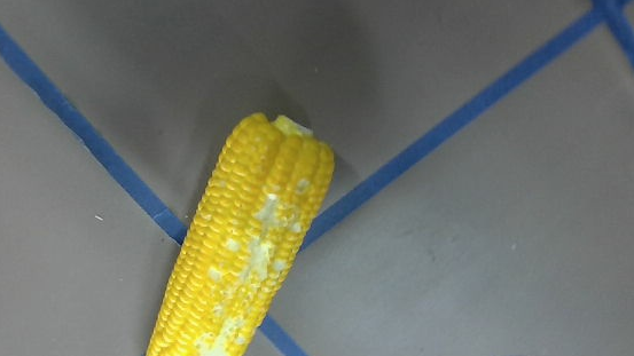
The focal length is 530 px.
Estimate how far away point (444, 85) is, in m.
0.269
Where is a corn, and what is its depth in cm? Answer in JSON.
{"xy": [271, 178], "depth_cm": 22.7}
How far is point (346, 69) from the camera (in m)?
0.263
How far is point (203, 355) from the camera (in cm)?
24.6
